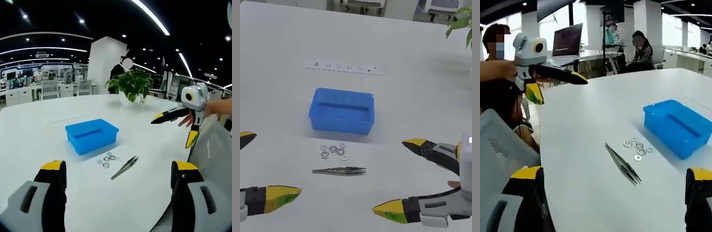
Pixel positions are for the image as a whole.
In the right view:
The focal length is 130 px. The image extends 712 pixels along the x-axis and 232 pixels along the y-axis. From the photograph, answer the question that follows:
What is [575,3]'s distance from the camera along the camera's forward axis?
3.130 m

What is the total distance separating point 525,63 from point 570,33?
698mm

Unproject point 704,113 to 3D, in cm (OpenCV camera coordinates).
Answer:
(37.5, -0.3, 34.3)

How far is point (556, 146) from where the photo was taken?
30.8cm

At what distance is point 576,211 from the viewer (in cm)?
17.0

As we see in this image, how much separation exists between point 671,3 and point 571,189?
5322mm

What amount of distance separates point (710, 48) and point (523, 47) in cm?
581.2

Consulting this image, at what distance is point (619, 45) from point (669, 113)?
5.650 feet

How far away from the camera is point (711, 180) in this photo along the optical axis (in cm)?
5.8

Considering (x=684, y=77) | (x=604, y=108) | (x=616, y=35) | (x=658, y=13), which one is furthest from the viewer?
(x=658, y=13)

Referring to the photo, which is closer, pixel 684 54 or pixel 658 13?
pixel 684 54

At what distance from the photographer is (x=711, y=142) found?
0.769ft

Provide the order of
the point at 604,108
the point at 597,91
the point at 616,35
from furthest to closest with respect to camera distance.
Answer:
the point at 616,35 > the point at 597,91 > the point at 604,108

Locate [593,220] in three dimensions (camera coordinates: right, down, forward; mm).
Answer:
(-12, 159, 154)

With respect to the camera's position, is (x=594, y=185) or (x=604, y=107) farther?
(x=604, y=107)

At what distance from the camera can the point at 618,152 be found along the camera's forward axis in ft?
0.895

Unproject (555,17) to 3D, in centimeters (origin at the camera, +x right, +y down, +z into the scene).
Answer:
(-142.7, -301.7, 315.0)

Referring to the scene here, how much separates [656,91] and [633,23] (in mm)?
4812

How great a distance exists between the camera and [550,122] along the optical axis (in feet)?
1.321

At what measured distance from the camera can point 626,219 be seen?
0.149 metres

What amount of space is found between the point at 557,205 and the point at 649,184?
0.162 meters

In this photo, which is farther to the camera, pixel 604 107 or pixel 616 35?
pixel 616 35

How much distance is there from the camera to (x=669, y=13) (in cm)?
351.3
